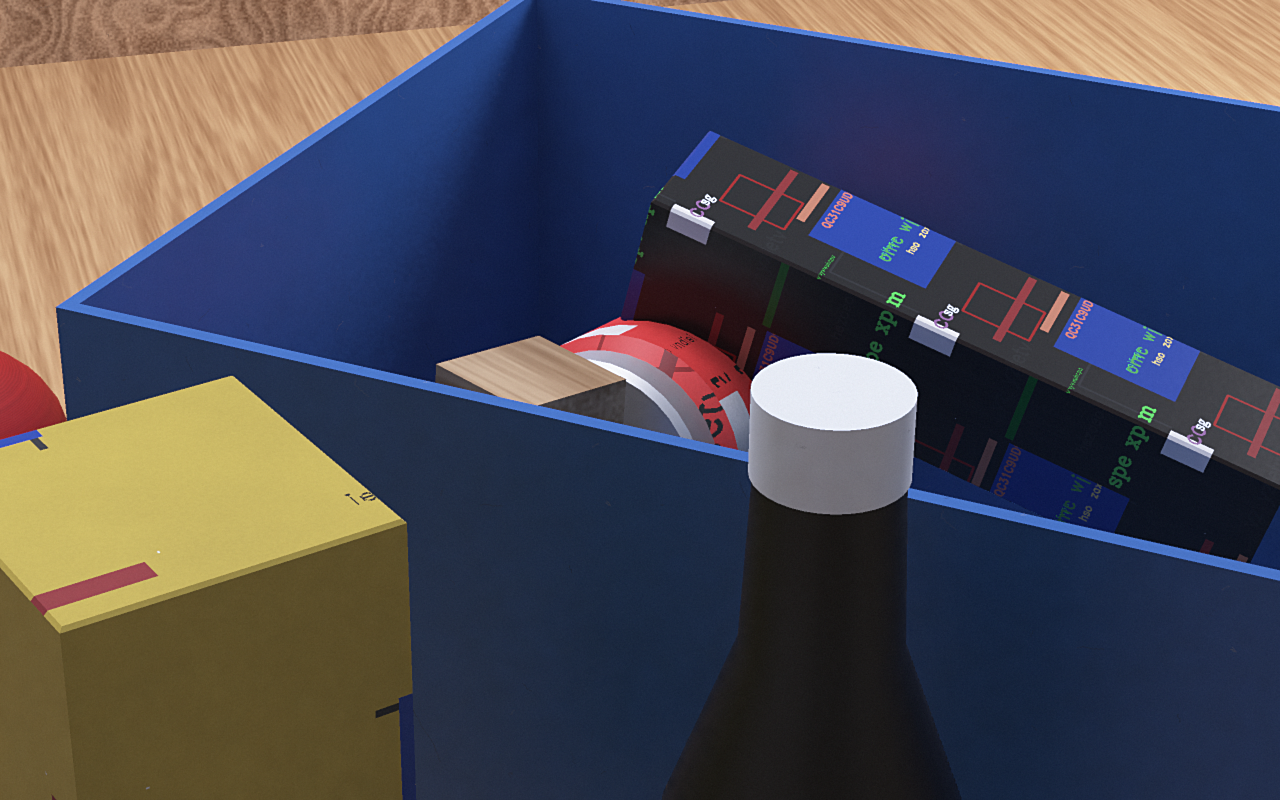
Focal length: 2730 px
estimated depth of the box at <970, 351> (centimeters): 70.7
range the box at <970, 351> to point <483, 597> (centimeters): 15.1
shallower of point <978, 105> and point <243, 346>: point <243, 346>
point <674, 302> or point <483, 597> farther away: point <674, 302>
front-most of point <627, 239>, point <1023, 61>: point <627, 239>
Distance (point <674, 302>, point <1023, 61>) (centimeters): 59.4
